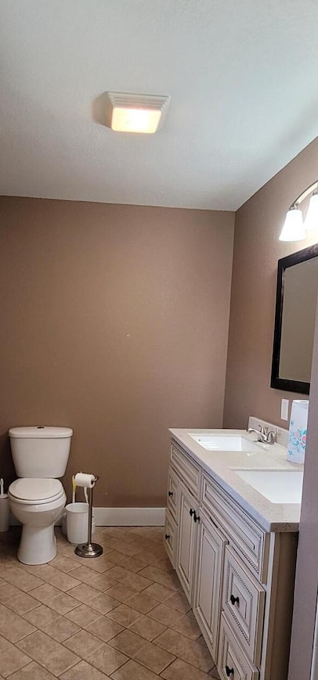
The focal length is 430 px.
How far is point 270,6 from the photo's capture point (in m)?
1.48

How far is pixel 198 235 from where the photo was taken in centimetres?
326

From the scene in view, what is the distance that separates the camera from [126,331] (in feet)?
10.3

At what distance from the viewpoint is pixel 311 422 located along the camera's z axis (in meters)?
1.19

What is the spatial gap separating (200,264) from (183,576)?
209 centimetres

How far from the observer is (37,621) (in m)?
1.86

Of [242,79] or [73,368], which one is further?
[73,368]

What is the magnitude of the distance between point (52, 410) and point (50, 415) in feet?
0.14

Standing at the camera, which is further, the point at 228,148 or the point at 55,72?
the point at 228,148

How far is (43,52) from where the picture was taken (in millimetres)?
1662

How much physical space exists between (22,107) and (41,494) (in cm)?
192

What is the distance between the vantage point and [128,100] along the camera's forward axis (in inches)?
76.0

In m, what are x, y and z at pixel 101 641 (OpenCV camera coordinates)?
(-0.25, 1.35, 1.75)

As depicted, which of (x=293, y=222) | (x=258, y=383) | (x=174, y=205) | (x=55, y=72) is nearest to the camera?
(x=55, y=72)

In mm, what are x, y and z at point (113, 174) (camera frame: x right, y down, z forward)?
(-272, -940, 2672)

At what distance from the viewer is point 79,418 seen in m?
3.04

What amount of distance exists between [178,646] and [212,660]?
16 cm

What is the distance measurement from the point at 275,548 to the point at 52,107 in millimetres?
1933

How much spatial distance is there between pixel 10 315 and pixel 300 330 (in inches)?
74.5

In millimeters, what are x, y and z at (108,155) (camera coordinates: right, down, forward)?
(-275, -947, 2428)

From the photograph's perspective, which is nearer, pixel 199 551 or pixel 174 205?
pixel 199 551

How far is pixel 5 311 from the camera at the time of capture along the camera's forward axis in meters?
2.98

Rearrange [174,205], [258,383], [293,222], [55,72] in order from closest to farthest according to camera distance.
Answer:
[55,72], [293,222], [258,383], [174,205]
